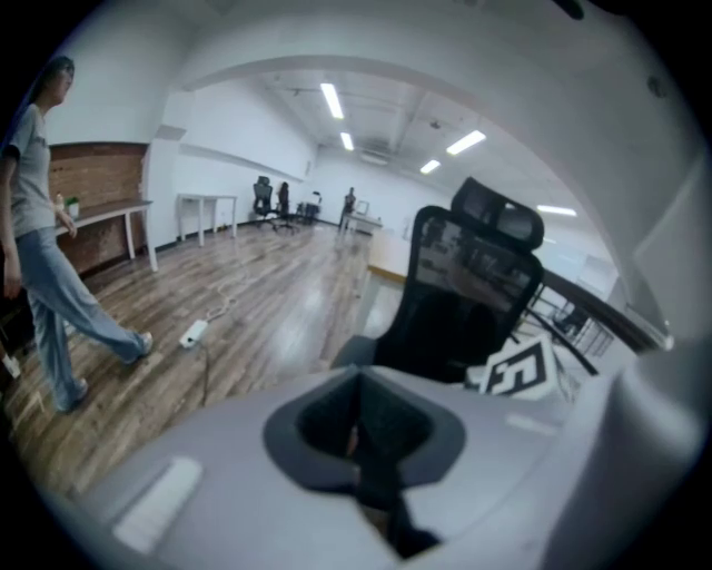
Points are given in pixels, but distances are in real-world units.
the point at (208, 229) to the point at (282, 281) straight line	2.18 metres.
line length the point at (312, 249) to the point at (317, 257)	0.39 metres.
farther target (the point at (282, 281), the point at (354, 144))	The point at (354, 144).
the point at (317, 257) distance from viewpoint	2.64 metres.
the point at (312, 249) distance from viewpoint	2.92 metres.
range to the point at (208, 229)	2.34 metres.
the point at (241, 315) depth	1.12 metres.
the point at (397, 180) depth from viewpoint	4.88 metres.
